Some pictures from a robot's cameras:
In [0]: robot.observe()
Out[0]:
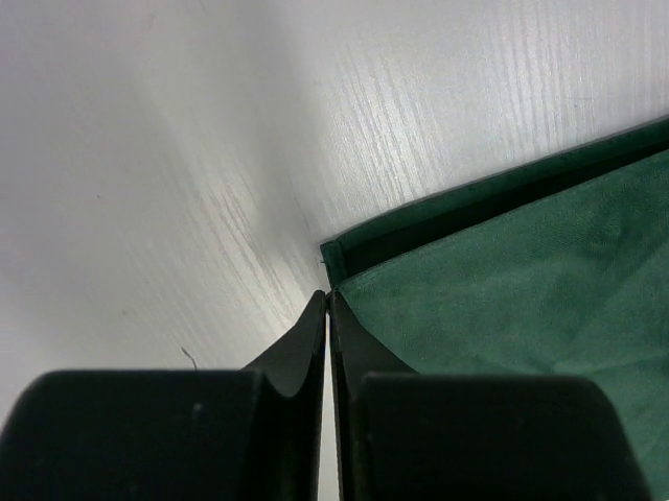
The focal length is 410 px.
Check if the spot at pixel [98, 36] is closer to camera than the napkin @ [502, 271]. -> yes
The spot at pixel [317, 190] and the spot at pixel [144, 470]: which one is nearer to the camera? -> spot at pixel [144, 470]
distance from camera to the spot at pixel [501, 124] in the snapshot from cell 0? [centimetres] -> 15.2
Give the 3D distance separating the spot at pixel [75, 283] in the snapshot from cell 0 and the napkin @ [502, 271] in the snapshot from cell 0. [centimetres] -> 17.8
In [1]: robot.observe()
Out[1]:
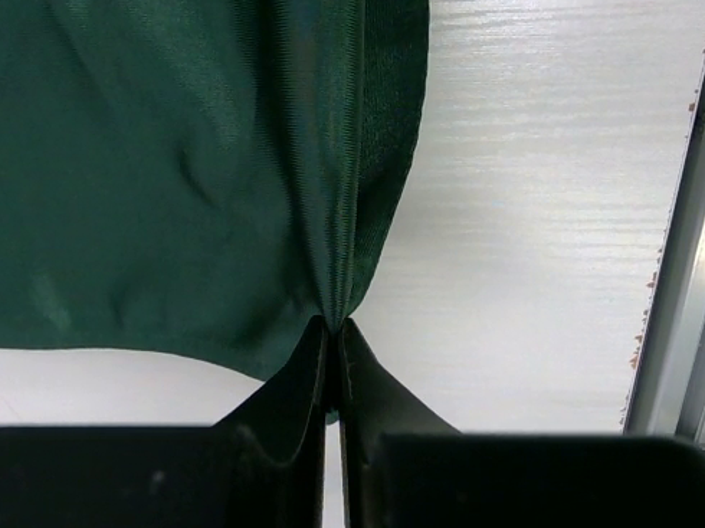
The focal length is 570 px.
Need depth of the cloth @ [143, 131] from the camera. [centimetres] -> 17.9
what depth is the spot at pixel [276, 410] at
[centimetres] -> 8.7
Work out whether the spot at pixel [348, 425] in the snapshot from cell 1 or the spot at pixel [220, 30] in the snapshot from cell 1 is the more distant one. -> spot at pixel [220, 30] in the snapshot from cell 1
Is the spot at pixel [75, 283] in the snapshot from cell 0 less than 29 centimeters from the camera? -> yes
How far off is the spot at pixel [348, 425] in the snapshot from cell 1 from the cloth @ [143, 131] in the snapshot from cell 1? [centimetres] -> 13.6
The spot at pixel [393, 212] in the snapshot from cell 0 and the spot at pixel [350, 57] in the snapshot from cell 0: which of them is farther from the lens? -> spot at pixel [393, 212] in the snapshot from cell 0
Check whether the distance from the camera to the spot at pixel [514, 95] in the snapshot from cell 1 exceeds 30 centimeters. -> no
